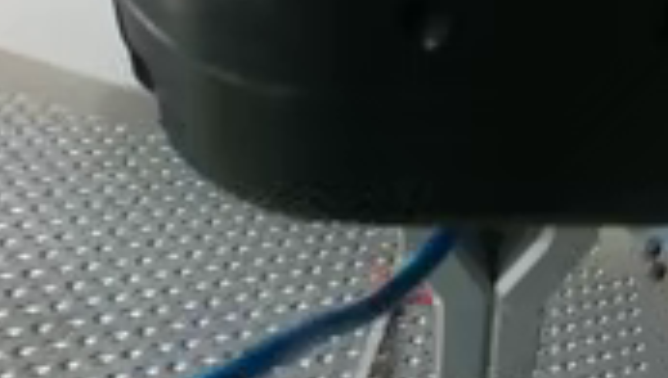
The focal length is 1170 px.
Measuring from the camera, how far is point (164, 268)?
0.58 meters

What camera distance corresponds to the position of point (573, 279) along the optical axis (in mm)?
680

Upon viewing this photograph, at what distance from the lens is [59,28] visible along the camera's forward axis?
1.27 m

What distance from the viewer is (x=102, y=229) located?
0.60m

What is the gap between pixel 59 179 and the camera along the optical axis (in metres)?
0.64

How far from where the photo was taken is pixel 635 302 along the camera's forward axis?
67.2cm

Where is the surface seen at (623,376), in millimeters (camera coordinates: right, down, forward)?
(149, 96, 590)

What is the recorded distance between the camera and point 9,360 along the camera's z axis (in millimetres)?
485

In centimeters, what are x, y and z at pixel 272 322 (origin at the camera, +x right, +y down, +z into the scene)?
(-3.0, 6.4, 55.9)

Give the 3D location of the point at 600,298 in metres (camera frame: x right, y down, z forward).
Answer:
(0.153, 0.063, 0.664)

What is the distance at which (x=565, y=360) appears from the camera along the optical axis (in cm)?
59.0

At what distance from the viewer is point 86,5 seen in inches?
49.56
